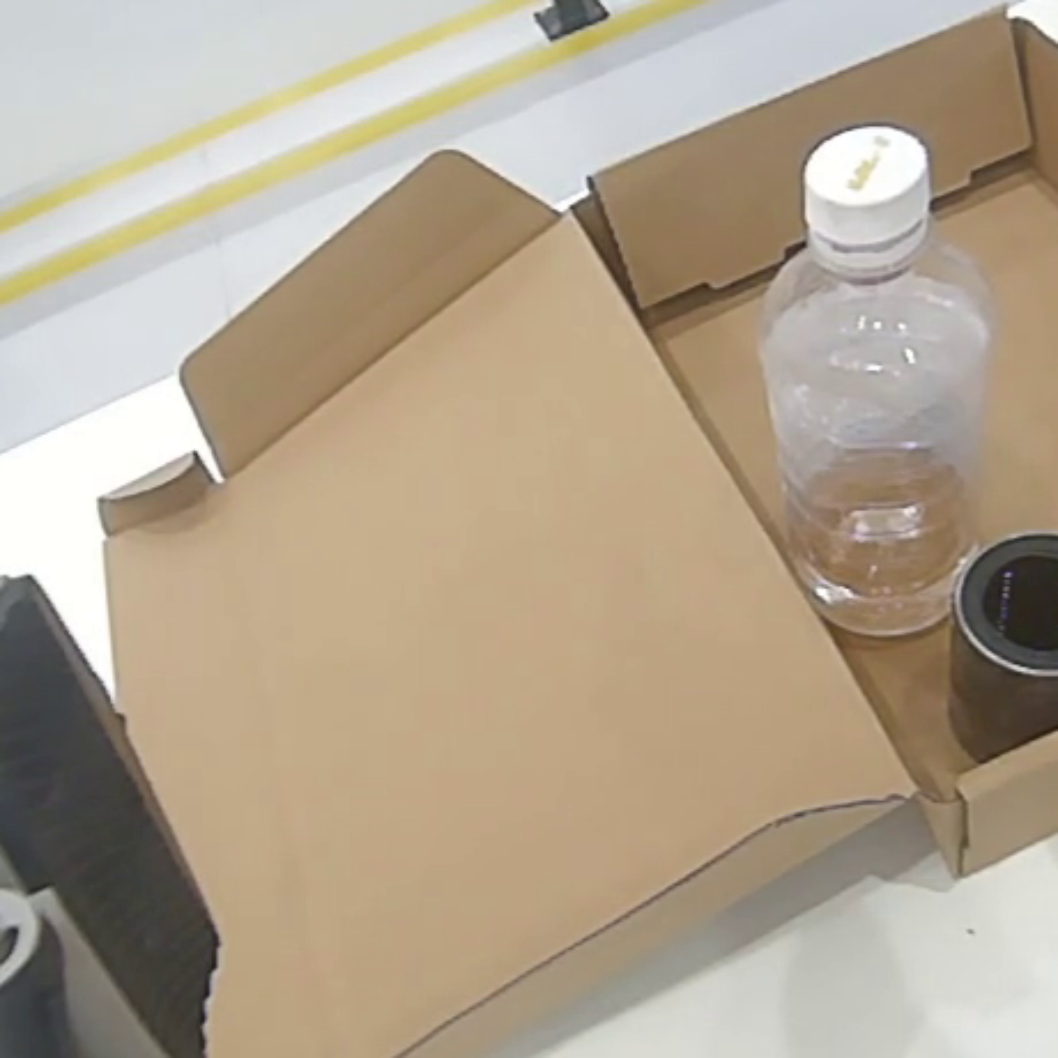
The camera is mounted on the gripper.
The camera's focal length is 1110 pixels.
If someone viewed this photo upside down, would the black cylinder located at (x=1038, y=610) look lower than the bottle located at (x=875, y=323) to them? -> No.
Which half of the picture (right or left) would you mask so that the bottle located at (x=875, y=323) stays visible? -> Left.
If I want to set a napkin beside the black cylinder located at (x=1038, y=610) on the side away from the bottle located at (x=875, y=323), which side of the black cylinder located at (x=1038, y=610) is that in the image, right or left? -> Right.
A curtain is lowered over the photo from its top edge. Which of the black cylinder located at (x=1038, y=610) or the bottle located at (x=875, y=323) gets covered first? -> The bottle.
